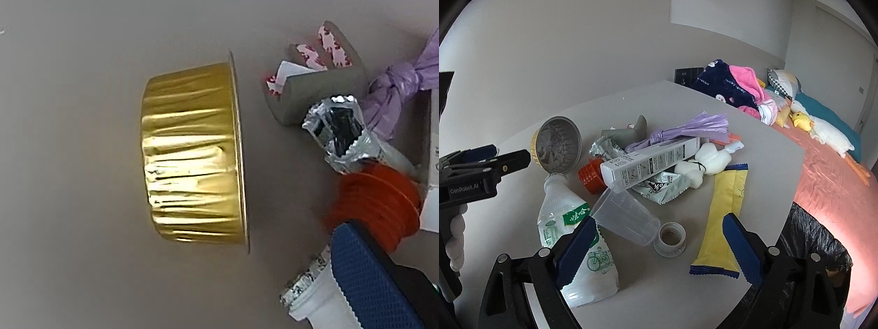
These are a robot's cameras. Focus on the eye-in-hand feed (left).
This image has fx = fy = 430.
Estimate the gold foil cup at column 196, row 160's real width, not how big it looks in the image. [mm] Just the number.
33
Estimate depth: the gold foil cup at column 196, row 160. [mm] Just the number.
137
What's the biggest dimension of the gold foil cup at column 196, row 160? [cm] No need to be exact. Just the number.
6
